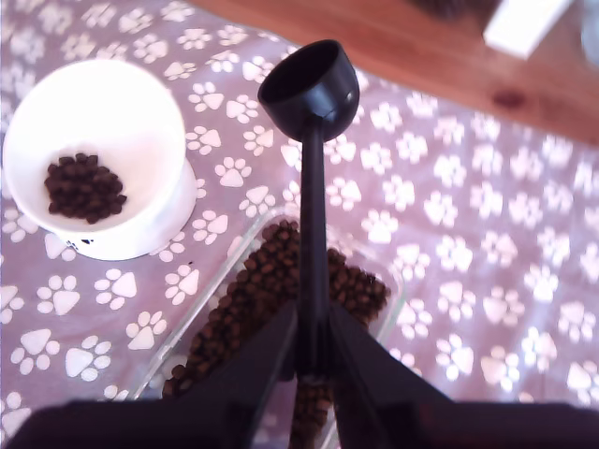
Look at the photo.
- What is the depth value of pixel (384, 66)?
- 46.2 centimetres
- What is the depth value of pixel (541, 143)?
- 43.2 centimetres
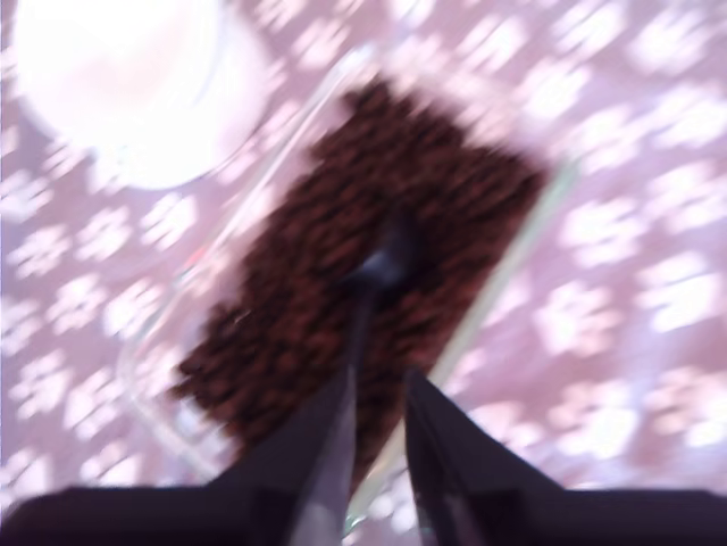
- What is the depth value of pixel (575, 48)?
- 28.1 centimetres
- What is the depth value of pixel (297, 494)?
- 7.5 centimetres
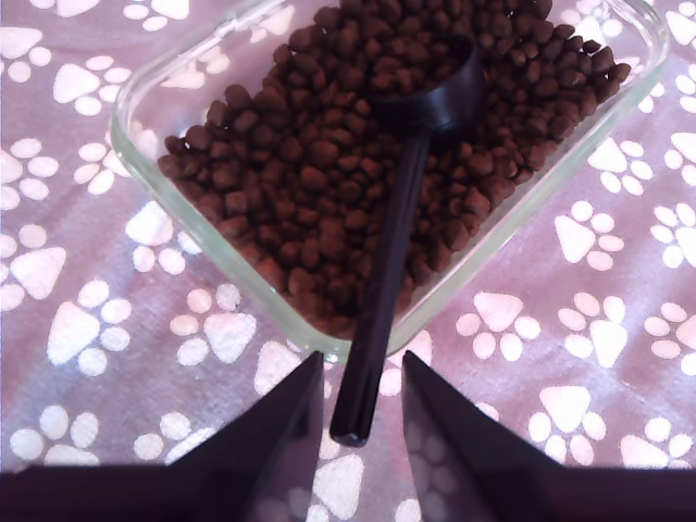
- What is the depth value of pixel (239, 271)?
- 14.1 centimetres
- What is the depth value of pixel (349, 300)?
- 15.2 centimetres
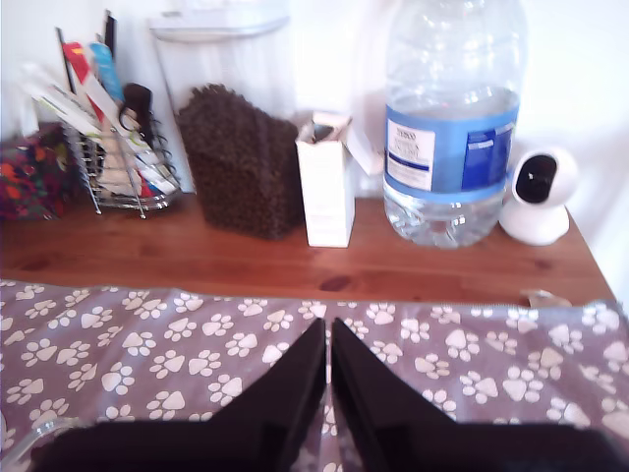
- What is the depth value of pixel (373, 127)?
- 62.4 centimetres
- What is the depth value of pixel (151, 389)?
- 41.0 centimetres
